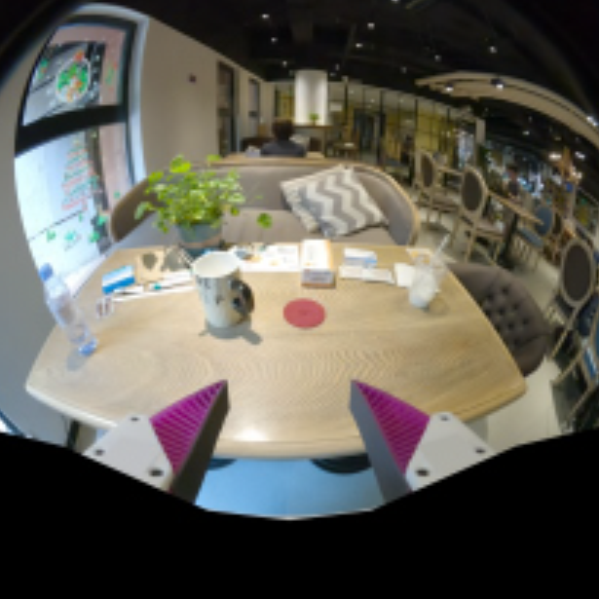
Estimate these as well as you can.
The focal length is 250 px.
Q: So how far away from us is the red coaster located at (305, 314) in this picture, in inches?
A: Around 21.4 inches.
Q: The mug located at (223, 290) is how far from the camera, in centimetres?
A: Around 43.7 centimetres.
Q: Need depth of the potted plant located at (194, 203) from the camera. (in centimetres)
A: Around 58.3 centimetres.
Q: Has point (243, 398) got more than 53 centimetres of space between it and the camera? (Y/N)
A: N.
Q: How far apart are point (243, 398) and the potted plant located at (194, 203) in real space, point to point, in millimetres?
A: Around 489 millimetres.
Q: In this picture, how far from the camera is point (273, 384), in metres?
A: Around 0.406 metres.
